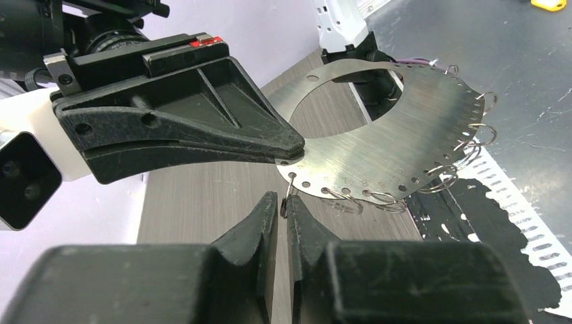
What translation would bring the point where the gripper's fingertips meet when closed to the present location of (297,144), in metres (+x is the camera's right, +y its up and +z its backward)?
(0.009, 0.028, -0.002)

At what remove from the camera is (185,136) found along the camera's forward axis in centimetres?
15.5

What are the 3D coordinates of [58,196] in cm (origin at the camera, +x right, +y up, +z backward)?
(-59.0, -8.3, -74.7)

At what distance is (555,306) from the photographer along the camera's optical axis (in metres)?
0.296

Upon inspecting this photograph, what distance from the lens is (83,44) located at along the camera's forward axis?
0.199m

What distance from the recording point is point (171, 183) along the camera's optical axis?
0.861 meters

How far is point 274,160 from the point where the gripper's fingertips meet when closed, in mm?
20

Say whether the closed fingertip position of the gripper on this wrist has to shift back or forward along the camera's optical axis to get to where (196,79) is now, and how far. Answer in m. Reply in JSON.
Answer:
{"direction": "forward", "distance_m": 0.024}

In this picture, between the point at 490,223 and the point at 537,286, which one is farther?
the point at 490,223

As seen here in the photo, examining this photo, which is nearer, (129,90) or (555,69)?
(129,90)

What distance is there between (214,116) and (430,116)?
0.424ft

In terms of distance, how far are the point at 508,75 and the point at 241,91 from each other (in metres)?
0.454

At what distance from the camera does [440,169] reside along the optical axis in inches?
5.90

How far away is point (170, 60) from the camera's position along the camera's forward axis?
0.163 metres

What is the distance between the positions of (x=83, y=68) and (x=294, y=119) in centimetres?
54.4

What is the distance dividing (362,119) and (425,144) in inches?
16.22

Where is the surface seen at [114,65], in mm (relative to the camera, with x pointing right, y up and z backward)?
(-96, 55, -161)

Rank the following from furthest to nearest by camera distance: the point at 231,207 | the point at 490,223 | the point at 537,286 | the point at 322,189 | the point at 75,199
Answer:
1. the point at 75,199
2. the point at 231,207
3. the point at 490,223
4. the point at 537,286
5. the point at 322,189

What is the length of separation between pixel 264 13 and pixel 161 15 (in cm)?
53.2

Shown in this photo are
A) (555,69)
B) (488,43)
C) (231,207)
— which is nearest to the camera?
(555,69)

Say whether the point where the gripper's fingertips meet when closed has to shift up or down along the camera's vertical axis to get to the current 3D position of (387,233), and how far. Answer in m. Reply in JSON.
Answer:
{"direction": "down", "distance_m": 0.086}

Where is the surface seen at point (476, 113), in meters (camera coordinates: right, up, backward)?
(0.117, 0.031, -0.178)

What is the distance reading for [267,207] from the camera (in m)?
0.119

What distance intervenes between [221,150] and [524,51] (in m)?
0.514

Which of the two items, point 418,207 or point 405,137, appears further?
point 418,207

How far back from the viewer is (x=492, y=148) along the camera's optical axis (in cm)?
40.0

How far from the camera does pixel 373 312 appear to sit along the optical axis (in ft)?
0.099
